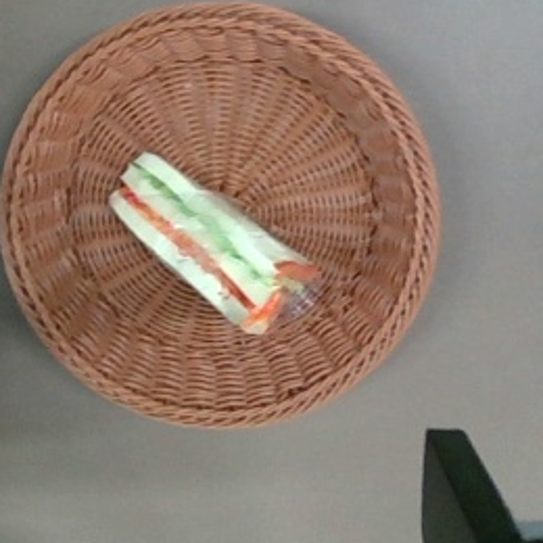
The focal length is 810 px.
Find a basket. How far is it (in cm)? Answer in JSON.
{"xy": [234, 88], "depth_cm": 56.3}
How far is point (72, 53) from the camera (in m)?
0.571
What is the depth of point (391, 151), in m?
0.540
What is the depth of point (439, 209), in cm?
53.7
